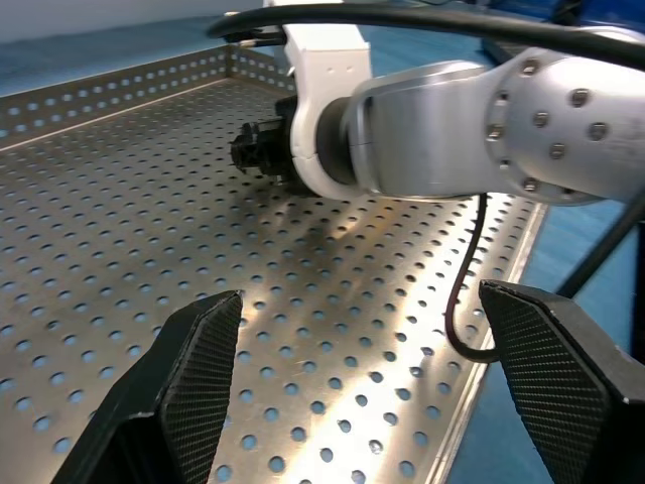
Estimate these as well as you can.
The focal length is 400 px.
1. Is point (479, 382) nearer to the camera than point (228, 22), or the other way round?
Point (228, 22).
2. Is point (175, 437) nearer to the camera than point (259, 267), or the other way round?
Point (175, 437).
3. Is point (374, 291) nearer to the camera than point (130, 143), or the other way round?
Point (374, 291).
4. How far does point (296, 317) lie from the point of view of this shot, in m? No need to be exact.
0.24 m.
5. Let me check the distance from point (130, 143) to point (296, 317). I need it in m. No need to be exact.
0.24 m.
